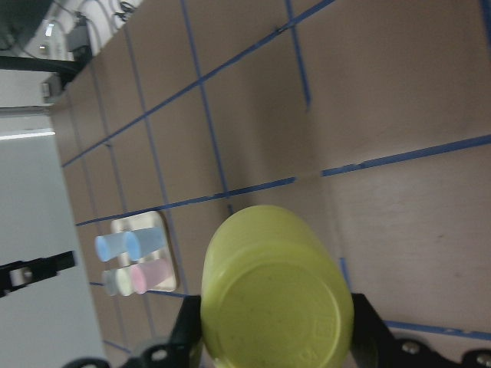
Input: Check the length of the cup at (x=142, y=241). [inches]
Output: My estimate is 3.9 in.
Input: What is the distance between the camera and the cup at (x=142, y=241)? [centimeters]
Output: I'd say 88.6 cm.
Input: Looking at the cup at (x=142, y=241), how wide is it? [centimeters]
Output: 6.4 cm or so.
